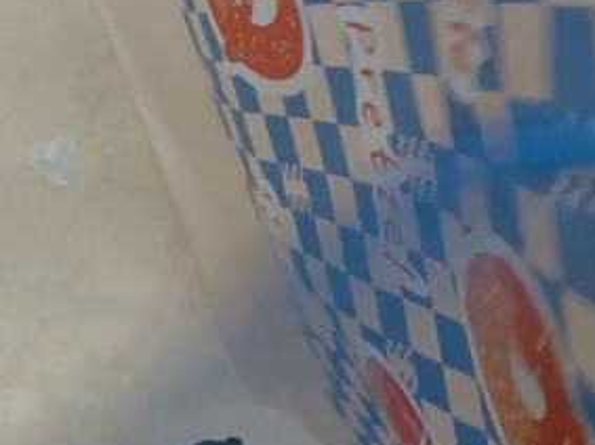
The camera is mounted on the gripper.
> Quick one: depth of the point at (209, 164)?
36.7 centimeters
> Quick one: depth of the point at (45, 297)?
35.7 centimeters
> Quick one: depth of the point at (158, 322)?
37.2 centimeters
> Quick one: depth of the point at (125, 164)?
35.7 centimeters
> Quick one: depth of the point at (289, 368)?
39.4 centimeters
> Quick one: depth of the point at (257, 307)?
38.5 centimeters
